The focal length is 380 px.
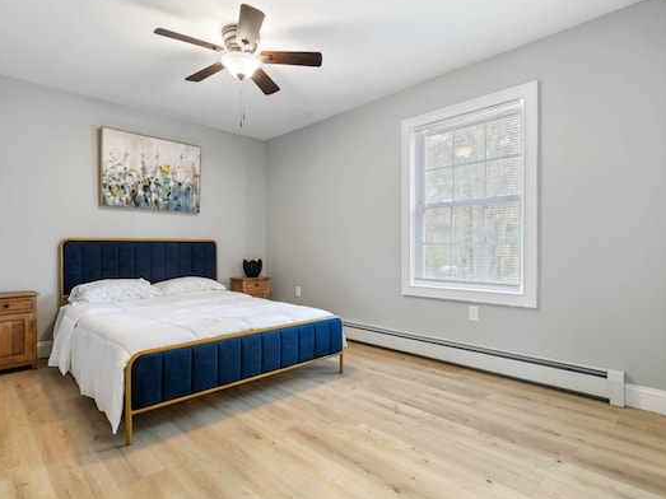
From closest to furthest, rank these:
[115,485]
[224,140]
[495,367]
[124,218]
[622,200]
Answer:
[115,485], [622,200], [495,367], [124,218], [224,140]

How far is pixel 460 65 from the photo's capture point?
11.1ft

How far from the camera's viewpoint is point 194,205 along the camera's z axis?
182 inches

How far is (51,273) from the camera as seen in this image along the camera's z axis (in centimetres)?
358

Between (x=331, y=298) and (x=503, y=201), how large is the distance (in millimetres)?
2235

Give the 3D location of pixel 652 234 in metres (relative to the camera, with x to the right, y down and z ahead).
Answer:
(2.06, -0.09, 2.56)

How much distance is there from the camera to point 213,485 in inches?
66.8

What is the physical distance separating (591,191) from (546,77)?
3.09 ft

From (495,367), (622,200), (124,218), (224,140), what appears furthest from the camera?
(224,140)

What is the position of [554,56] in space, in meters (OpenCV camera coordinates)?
(1.65, -1.45, 2.93)

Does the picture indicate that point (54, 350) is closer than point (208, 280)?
Yes

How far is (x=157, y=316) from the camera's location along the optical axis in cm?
281

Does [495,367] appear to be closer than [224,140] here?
Yes

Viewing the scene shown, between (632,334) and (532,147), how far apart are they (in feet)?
4.85

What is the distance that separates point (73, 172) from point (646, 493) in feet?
15.9

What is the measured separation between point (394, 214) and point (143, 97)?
2.89 metres

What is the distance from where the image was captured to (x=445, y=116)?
11.6 feet

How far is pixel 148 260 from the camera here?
4.19m

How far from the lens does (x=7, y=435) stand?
2.05 meters

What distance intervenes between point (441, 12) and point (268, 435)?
2.93m

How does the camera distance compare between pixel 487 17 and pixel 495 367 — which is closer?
pixel 487 17

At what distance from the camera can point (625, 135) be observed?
104 inches

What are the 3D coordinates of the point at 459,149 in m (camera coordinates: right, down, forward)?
(1.15, -0.92, 3.56)
